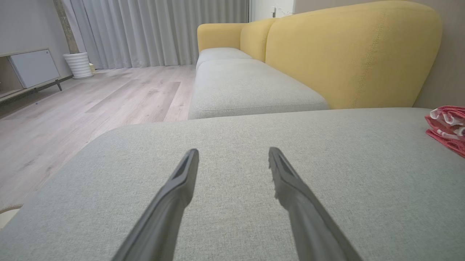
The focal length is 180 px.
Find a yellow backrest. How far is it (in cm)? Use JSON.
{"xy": [356, 50], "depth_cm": 60.9}
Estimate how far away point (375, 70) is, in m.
0.588
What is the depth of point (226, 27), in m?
2.547
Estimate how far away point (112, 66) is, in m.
3.390
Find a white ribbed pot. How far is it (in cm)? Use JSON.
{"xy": [76, 59], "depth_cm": 255.6}
